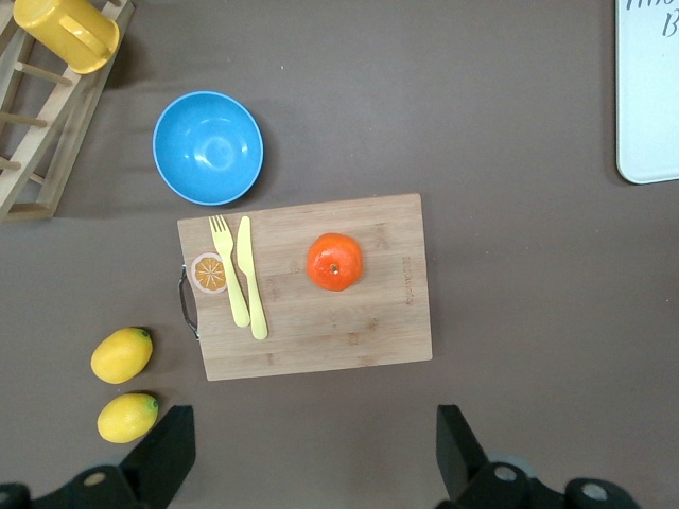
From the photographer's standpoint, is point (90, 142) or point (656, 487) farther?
point (656, 487)

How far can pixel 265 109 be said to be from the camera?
0.539m

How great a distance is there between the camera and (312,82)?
532mm

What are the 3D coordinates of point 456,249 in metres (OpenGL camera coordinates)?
(0.158, 0.013, -0.570)

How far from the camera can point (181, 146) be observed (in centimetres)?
52.4

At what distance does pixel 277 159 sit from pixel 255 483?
1.627 ft

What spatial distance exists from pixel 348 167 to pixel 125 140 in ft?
0.991

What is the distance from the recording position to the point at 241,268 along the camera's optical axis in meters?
0.560

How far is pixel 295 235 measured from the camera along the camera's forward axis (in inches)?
21.79

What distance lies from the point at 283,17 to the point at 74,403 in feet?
2.073

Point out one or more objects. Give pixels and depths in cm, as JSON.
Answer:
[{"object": "wooden cutting board", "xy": [308, 339], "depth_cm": 58.1}, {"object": "orange", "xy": [334, 263], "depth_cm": 50.3}, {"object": "yellow fork", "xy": [229, 269], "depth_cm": 55.9}]

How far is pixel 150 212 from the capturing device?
22.29 inches

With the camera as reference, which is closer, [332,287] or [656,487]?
[332,287]

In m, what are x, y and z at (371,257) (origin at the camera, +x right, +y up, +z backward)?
(0.039, 0.003, -0.557)

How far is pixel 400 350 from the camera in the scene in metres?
0.581

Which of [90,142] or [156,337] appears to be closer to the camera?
[90,142]

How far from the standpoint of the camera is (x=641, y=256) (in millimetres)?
568

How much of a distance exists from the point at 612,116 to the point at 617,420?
0.442 metres
